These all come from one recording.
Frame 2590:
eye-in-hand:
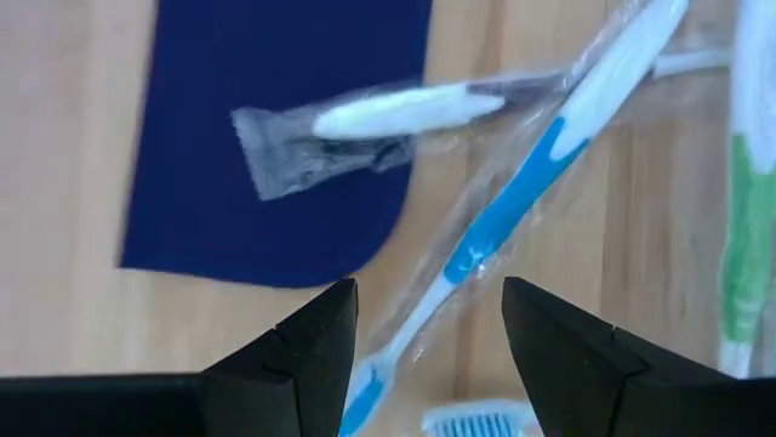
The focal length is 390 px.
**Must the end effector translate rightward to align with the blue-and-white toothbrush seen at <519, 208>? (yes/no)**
Yes.

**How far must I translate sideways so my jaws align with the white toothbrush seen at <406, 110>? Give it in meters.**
left: 0.005

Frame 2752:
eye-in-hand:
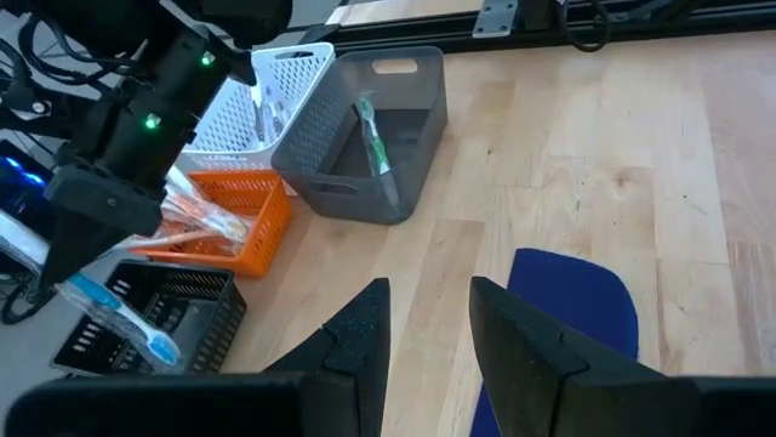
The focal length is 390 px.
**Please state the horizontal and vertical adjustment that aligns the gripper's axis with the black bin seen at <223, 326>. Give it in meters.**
left: 0.164, down: 0.155

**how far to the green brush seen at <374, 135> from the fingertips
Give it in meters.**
0.380

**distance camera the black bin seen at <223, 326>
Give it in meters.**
0.357

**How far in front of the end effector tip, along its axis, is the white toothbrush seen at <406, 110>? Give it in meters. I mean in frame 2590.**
0.036

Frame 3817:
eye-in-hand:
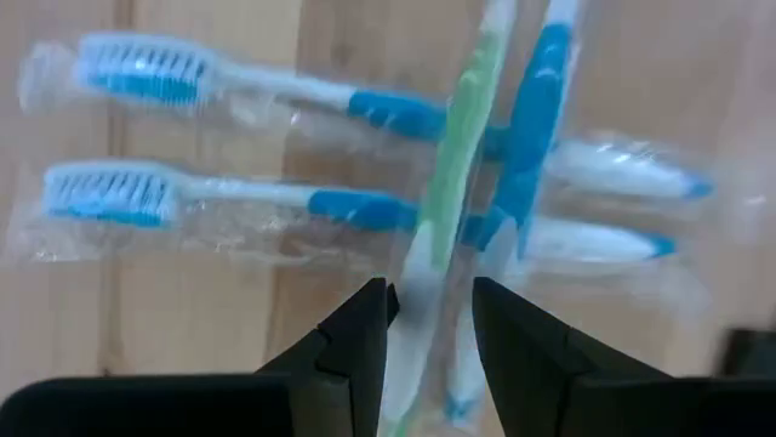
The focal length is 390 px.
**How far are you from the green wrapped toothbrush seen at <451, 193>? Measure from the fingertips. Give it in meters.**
0.028

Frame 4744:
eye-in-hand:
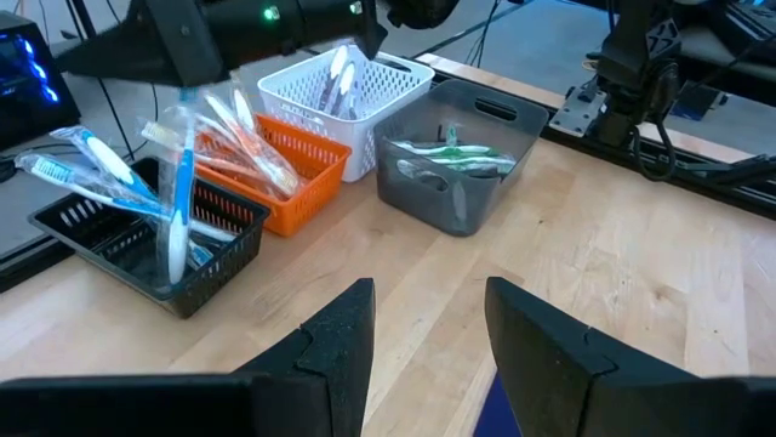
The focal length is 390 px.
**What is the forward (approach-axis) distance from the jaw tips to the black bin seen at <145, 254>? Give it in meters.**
0.221

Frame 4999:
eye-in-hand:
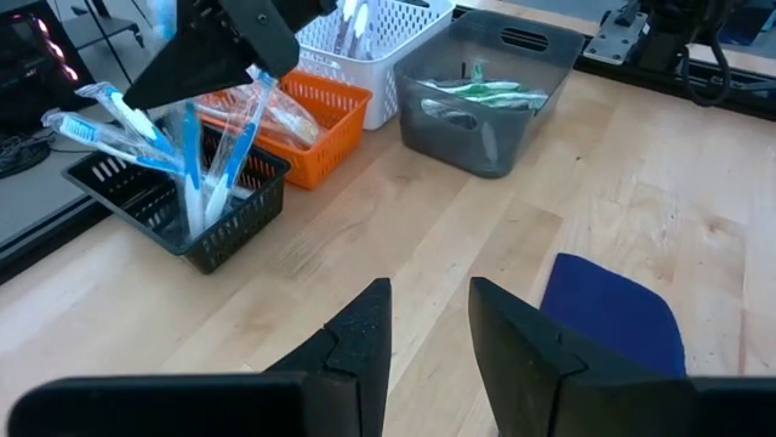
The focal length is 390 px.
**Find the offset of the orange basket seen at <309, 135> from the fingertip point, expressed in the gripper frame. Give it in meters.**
left: 0.083, up: 0.009, forward: 0.256

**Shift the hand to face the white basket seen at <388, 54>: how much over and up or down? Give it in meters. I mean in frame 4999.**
left: 0.014, up: 0.078

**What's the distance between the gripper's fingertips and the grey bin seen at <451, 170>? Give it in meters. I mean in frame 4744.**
0.262

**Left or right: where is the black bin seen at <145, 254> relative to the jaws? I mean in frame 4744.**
left

